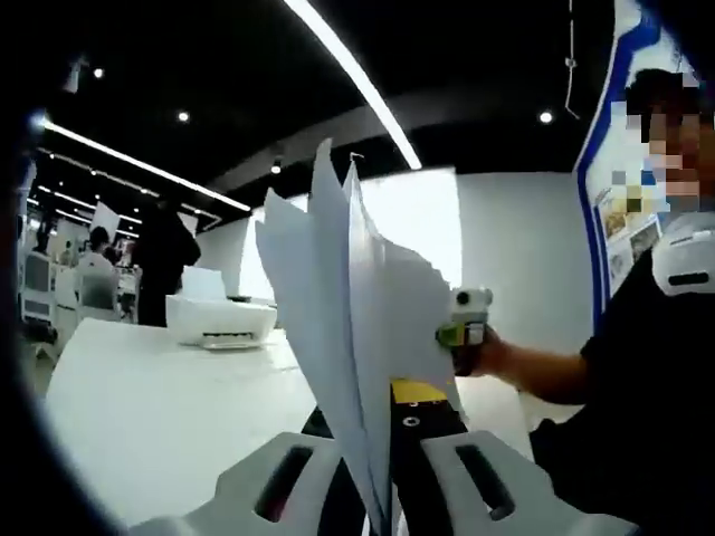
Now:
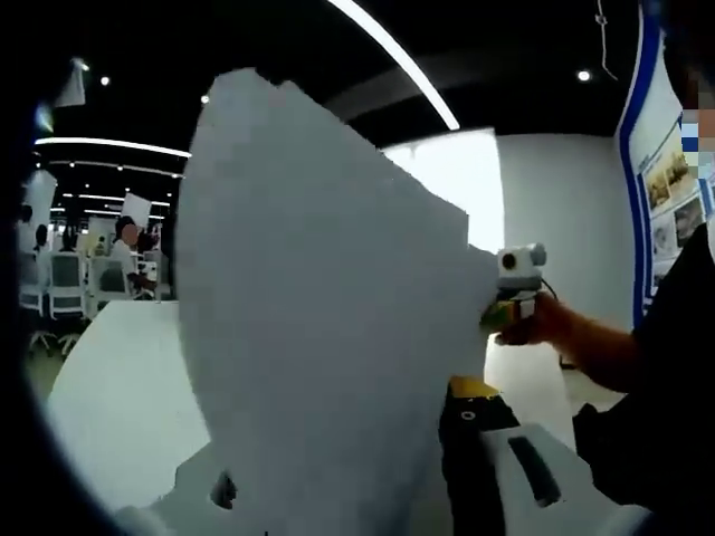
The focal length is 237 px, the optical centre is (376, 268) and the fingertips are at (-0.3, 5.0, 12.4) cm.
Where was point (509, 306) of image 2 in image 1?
[460, 330]
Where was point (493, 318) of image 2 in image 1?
[445, 334]
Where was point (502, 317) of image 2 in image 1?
[453, 336]
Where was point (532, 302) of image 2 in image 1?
[480, 332]
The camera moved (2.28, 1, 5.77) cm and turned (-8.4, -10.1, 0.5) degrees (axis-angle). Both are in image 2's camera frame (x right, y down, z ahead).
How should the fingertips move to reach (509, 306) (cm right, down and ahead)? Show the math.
In image 1: (460, 330)
Lens distortion: too large to triangulate
Depth by eye: about 23.2 cm
Right of the camera: about 14.9 cm
Down from the camera: about 4.3 cm
Offset = (right, down, depth) - fingertips = (14.9, 4.3, 23.2) - (-0.3, 5.0, 12.4) = (15.2, -0.7, 10.8) cm
Between the fingers? no
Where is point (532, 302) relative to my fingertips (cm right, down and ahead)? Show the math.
In image 1: (480, 332)
Lens distortion: too large to triangulate
Depth by eye: about 27.0 cm
Right of the camera: about 21.3 cm
Down from the camera: about 4.6 cm
Offset = (right, down, depth) - fingertips = (21.3, 4.6, 27.0) - (-0.3, 5.0, 12.4) = (21.6, -0.4, 14.6) cm
Between the fingers? no
